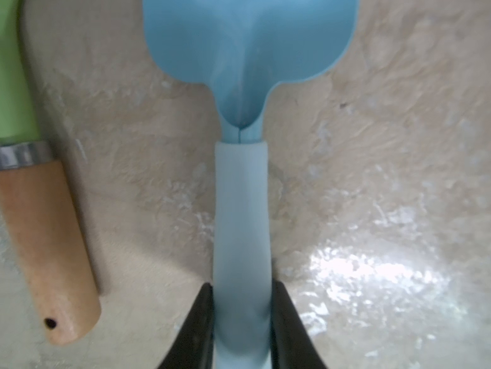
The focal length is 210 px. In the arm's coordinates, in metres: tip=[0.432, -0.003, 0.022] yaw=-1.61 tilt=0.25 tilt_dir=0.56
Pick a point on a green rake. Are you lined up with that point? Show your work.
Green rake: pixel (38, 226)
Spot straight below the gripper: (244, 294)
Offset right in the picture ≈ -0.081 m
Offset up in the picture ≈ 0.033 m
Picture right, in the arm's axes = (cos(yaw), sin(yaw)) = (cos(-1.61), sin(-1.61)) = (-0.039, -0.999)
Picture up, in the arm's axes = (-sin(yaw), cos(yaw)) = (0.999, -0.039)
Move = offset right * picture right + offset up * picture up = -0.081 * (-0.039, -0.999) + 0.033 * (0.999, -0.039) = (0.036, 0.080) m
New position = tip + move = (0.432, -0.003) + (0.036, 0.080) = (0.468, 0.077) m
Distance to move = sqrt(0.036^2 + 0.080^2) = 0.088 m
Lined up (within 0.02 m)? 0.088 >= 0.02, so no
